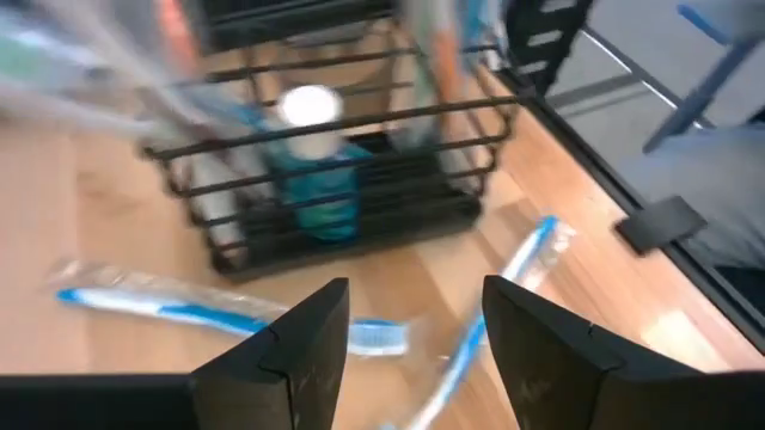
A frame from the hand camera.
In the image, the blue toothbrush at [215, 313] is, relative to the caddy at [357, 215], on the left.
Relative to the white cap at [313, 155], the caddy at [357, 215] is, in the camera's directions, 0.5 inches to the right, 0.9 inches down and 2.3 inches forward.
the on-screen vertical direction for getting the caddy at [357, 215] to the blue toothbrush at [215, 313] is down
